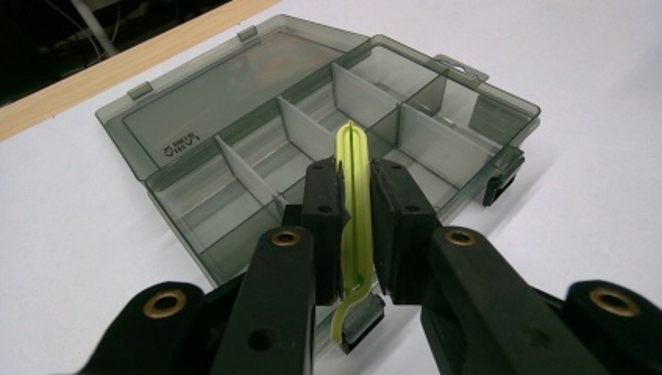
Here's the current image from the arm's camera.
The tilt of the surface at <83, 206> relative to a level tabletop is 0°.
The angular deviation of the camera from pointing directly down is 36°.
